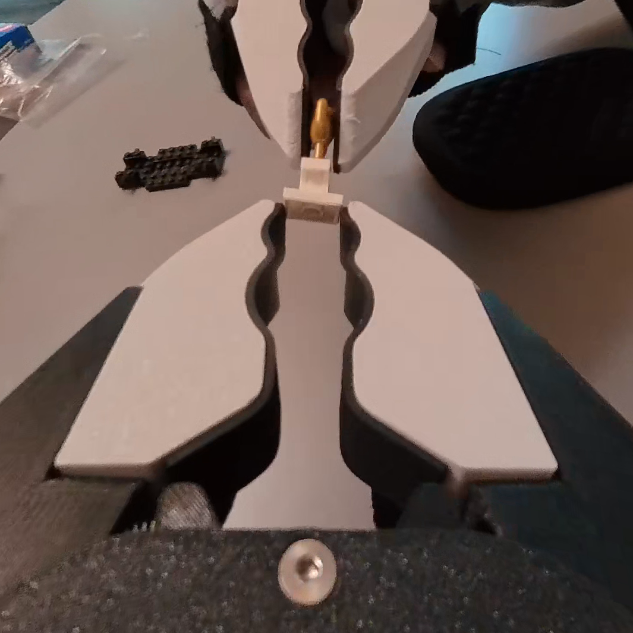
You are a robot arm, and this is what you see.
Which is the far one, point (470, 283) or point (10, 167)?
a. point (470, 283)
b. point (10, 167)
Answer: b
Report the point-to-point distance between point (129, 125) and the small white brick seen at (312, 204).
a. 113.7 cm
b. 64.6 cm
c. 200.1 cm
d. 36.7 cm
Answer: d
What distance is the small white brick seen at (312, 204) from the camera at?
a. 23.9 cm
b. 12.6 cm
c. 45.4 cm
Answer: b
